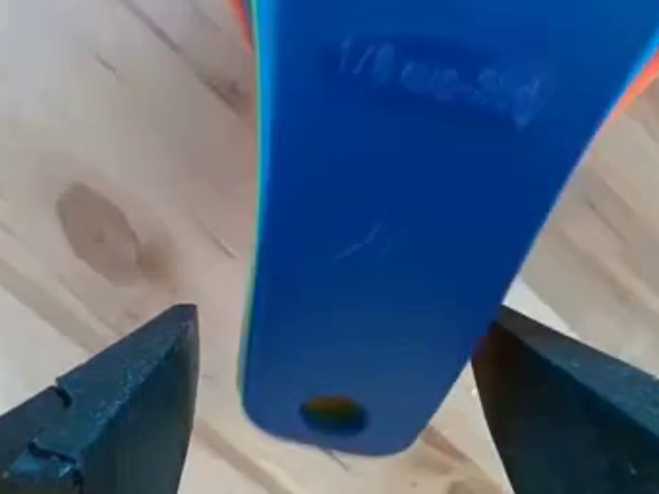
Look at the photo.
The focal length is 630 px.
The distance between the camera and the blue handle @ 397,203 comes out to 83 mm.
Checking the spot at pixel 625,300 against the spot at pixel 580,128, the farther from the camera turns out to be the spot at pixel 625,300.
Relative to the camera, the spot at pixel 439,288 sits at a depth of 92 mm.
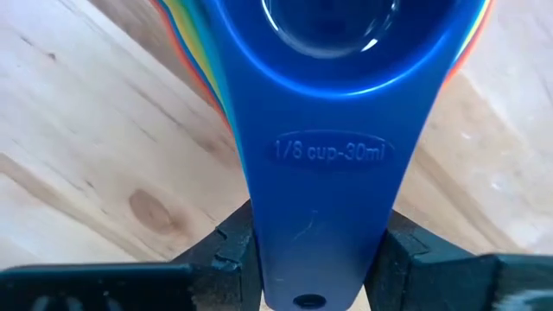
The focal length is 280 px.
The distance between the camera and the blue handle @ 328,164 comes out to 65 mm.
Checking the spot at pixel 531,72 against the spot at pixel 344,188, the farther from the camera turns out to be the spot at pixel 531,72.
Relative to the camera, the spot at pixel 441,120 sits at a depth of 133 mm.
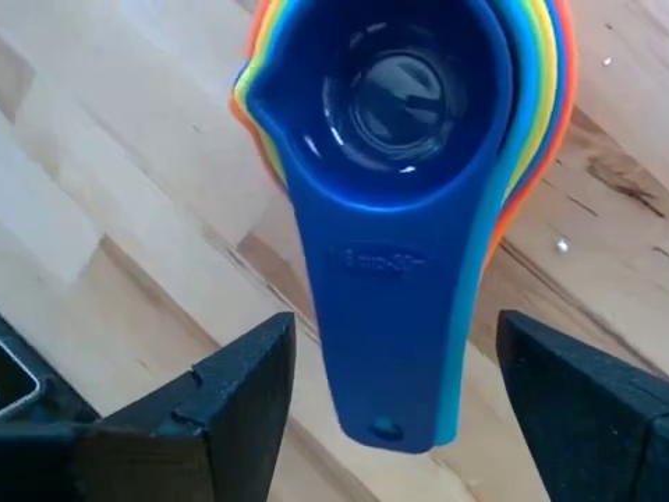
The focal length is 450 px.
The distance between the camera and the cups @ 390,166 comes out to 109 mm.
Checking the spot at pixel 34,204 against the spot at pixel 385,286, the farther from the camera turns out to be the spot at pixel 34,204.
Relative to the camera, the spot at pixel 148,218 sits at a depth of 216 mm.
